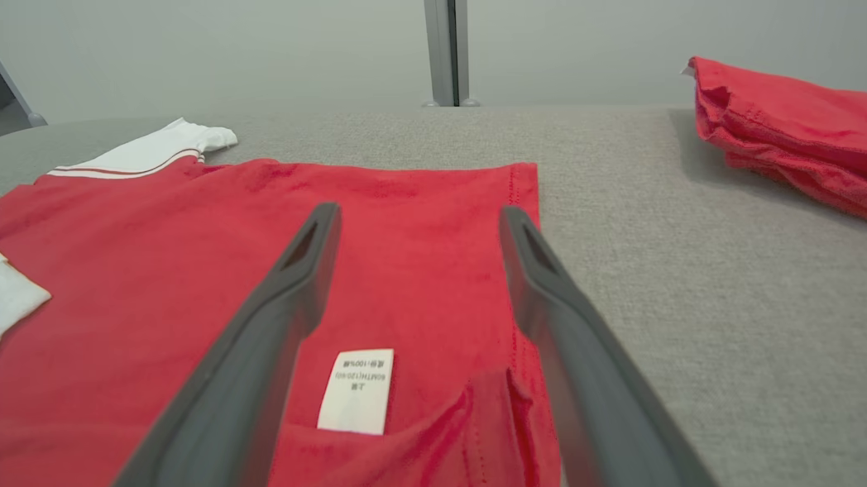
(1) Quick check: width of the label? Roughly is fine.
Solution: About 26 millimetres.
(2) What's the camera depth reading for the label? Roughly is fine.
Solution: About 164 millimetres.
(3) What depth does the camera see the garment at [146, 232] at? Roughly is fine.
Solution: About 262 millimetres.
